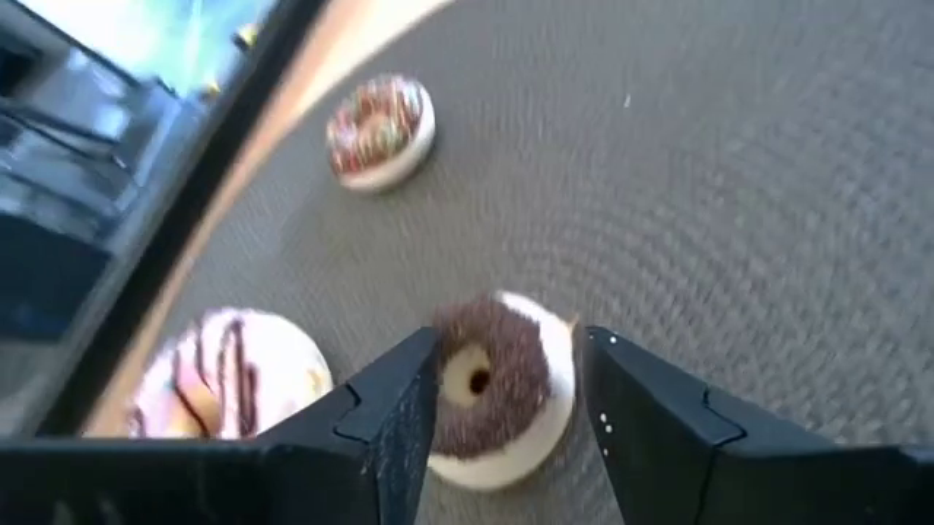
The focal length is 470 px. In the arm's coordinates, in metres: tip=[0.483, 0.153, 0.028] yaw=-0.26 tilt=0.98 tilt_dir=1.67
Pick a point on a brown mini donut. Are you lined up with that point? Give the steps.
Brown mini donut: pixel (489, 382)
Going straight down, the gripper lands at: (533, 363)
Error right in the image ≈ -0.013 m
Error up in the image ≈ -0.003 m
Image right, in the arm's axes = (cos(yaw), sin(yaw)) = (cos(-0.26), sin(-0.26)) = (0.966, -0.257)
Image up, in the arm's axes = (-sin(yaw), cos(yaw)) = (0.257, 0.966)
Move = error right · image right + error up · image up = -0.013 · (0.966, -0.257) + (-0.003) · (0.257, 0.966) = (-0.013, 0.000) m
Target = tip + move = (0.483, 0.153) + (-0.013, 0.000) = (0.470, 0.153) m
Distance to move = √((-0.013)² + 0.000²) = 0.013 m
Lined up (within 0.02 m)? 0.013 < 0.02, so yes
